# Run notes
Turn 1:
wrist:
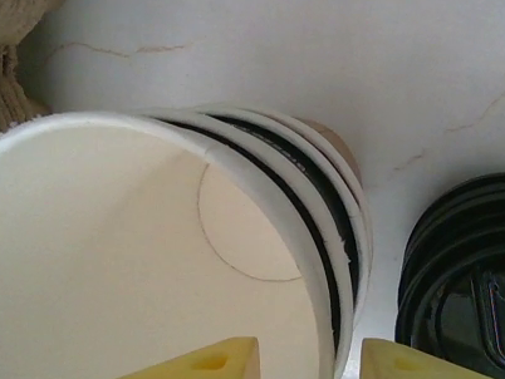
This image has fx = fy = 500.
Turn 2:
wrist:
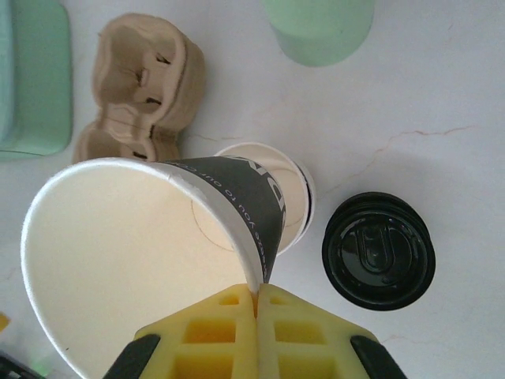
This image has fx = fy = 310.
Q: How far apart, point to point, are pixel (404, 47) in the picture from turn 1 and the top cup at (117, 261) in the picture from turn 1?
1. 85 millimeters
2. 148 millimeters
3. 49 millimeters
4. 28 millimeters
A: 2.
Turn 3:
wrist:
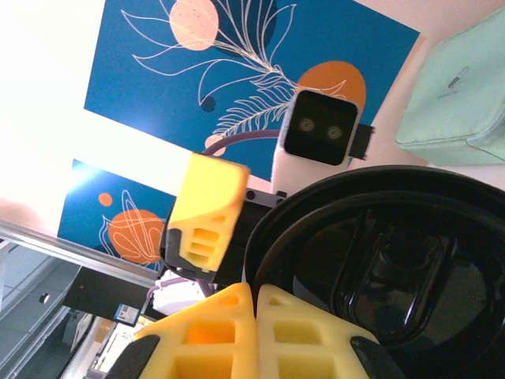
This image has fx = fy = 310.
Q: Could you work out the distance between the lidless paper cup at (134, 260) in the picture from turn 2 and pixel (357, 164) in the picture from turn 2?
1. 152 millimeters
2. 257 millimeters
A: 2.
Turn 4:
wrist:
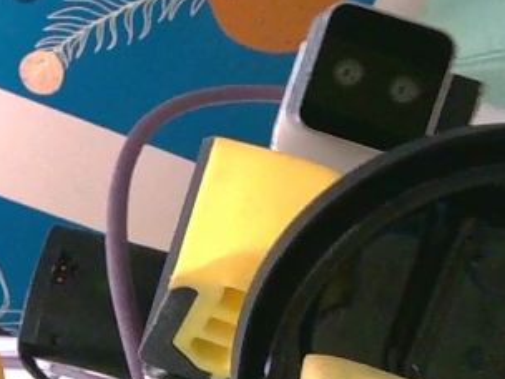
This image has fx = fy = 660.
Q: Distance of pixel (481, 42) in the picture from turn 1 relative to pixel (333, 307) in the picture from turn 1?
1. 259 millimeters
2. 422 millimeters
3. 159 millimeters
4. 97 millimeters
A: 3.
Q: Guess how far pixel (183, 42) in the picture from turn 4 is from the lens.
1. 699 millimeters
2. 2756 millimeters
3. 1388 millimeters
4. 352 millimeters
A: 1.
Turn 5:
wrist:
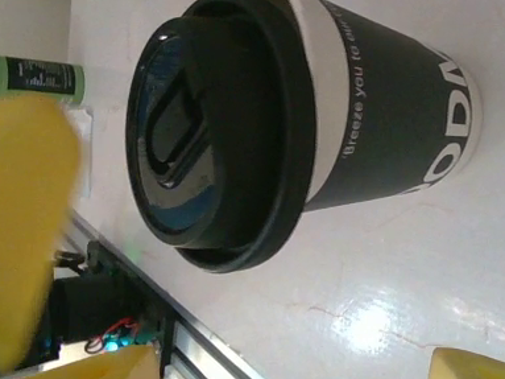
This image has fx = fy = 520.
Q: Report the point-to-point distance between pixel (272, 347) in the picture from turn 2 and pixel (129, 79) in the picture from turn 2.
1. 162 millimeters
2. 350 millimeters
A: 2.
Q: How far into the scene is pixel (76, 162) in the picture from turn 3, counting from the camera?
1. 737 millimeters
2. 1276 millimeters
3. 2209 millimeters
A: 1.
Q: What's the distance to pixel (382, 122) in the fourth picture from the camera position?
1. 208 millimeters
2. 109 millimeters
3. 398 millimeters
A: 1.
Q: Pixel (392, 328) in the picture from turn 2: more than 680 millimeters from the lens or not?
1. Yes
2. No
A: 2.
